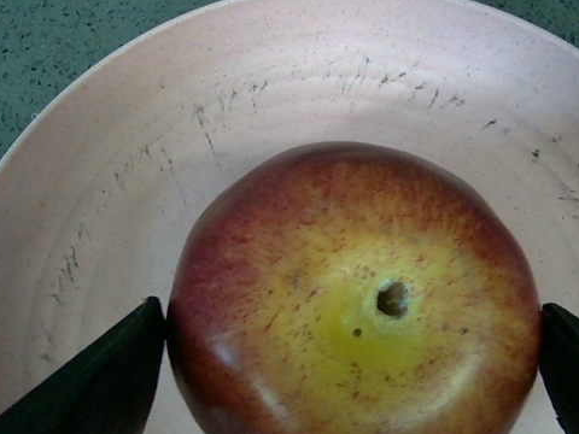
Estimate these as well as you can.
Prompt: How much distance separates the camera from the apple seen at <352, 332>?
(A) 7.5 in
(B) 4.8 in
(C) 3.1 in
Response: (C)

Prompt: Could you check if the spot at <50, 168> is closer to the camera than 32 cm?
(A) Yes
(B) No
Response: (A)

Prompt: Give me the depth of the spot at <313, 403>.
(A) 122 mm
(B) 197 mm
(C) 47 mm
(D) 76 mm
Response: (D)

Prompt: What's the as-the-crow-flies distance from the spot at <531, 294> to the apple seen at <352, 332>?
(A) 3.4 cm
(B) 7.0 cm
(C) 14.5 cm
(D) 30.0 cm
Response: (A)

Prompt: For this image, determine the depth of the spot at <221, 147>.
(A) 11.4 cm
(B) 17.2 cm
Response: (B)

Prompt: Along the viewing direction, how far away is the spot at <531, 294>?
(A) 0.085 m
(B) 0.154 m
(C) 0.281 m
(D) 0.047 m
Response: (A)

